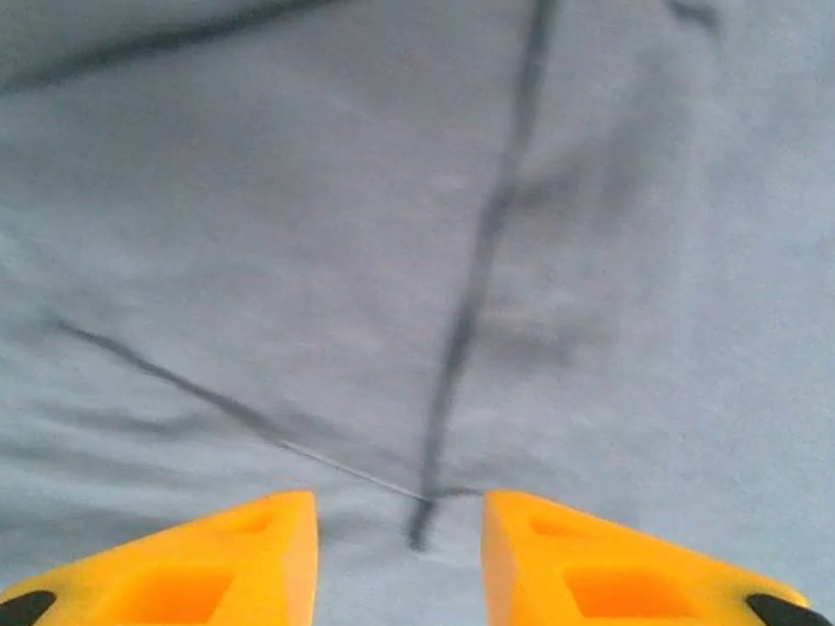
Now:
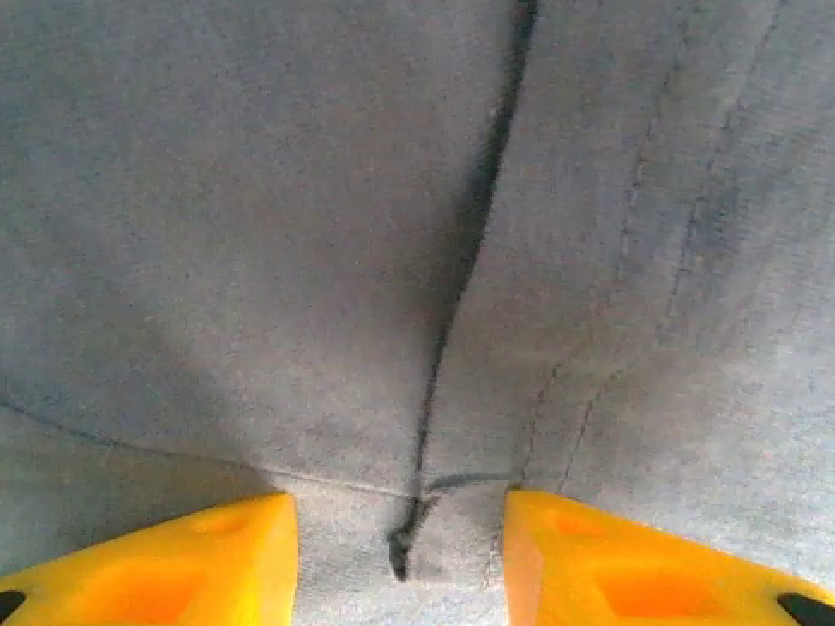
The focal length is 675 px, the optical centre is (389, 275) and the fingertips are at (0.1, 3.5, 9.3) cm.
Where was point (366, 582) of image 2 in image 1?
[387, 552]
